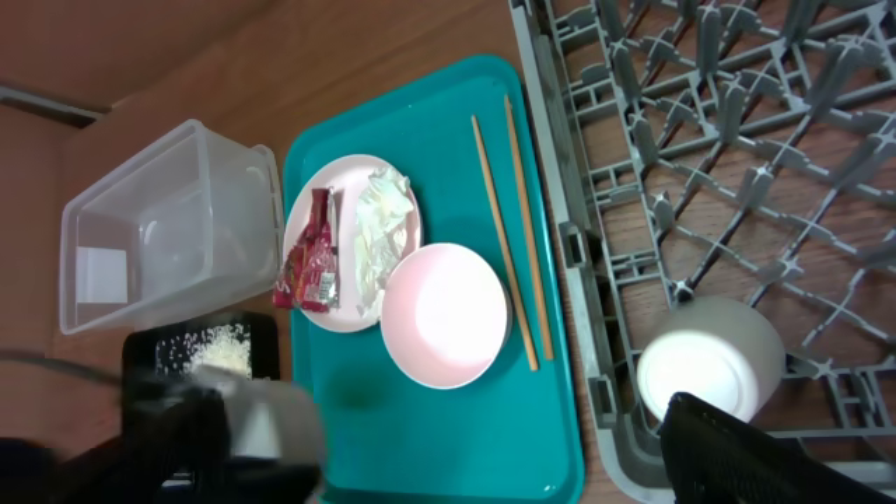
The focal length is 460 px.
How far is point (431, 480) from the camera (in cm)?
41.4
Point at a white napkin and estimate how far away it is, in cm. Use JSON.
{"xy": [384, 202], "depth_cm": 43.6}
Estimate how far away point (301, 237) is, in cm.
49.0
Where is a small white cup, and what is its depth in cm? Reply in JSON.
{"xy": [714, 357], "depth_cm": 22.5}
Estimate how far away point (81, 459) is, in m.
0.064
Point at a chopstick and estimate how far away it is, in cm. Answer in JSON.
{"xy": [480, 146], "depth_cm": 42.5}
